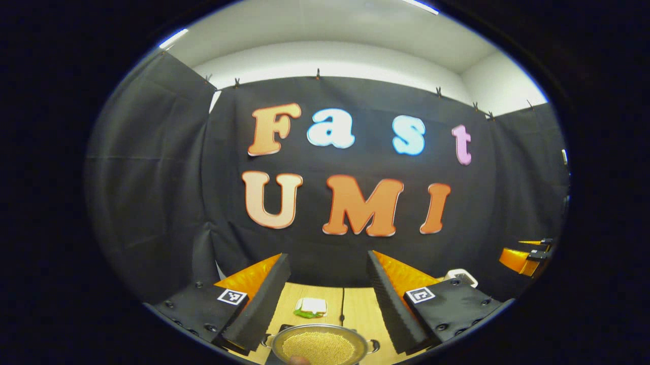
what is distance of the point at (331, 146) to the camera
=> 615 mm.
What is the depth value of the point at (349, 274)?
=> 669 mm.
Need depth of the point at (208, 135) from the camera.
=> 665 mm.
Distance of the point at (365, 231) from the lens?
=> 632 mm.
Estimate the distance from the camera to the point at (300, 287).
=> 611 mm.
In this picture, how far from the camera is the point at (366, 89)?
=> 585 mm.
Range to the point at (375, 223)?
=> 619 mm.
